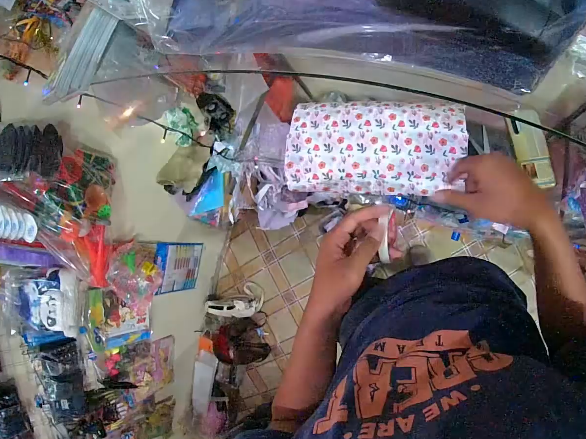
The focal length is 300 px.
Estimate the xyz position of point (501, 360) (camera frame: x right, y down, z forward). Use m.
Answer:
(0.179, 0.128, 0.199)

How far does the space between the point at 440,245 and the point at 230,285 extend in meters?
1.158

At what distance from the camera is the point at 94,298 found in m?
0.925

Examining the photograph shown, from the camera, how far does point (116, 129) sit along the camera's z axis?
78.9cm

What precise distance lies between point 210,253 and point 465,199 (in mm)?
1508

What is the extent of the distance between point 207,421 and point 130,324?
96.8 cm

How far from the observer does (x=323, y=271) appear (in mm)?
364

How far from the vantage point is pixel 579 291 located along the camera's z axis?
230 millimetres

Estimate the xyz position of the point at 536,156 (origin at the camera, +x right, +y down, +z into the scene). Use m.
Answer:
(0.430, -0.124, 0.407)

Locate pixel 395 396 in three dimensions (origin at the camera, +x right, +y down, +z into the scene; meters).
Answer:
(0.089, 0.170, 0.239)

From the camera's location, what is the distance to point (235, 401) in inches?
62.38

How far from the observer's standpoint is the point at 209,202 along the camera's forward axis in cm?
114.9

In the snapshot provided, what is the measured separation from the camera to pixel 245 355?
1.584m

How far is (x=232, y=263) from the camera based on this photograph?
169.3 centimetres

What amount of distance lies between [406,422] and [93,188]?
2.928 feet

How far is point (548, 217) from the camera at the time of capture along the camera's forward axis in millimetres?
246
